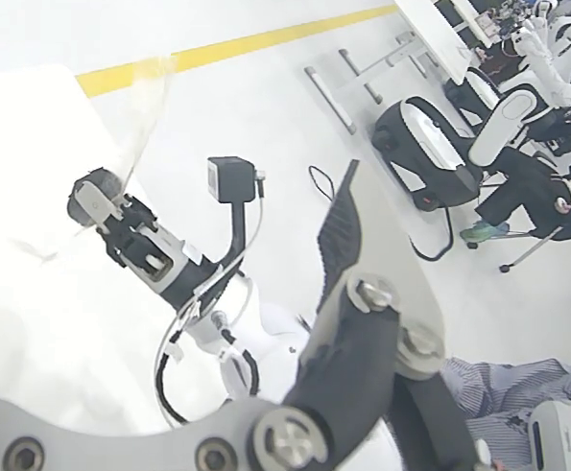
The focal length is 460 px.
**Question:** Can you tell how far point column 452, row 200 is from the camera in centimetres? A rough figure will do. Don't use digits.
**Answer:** Three hundred sixteen centimetres.

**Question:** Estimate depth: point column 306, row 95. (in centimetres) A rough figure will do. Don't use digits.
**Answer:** Two hundred eighty-five centimetres.

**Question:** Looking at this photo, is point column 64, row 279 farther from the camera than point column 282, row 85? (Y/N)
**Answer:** N.

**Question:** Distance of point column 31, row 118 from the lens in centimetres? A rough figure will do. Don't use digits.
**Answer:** Sixty-one centimetres.

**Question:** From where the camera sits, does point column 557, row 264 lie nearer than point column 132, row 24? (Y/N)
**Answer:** N.

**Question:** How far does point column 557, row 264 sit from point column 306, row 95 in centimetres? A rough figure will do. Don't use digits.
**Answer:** Three hundred sixty-two centimetres.

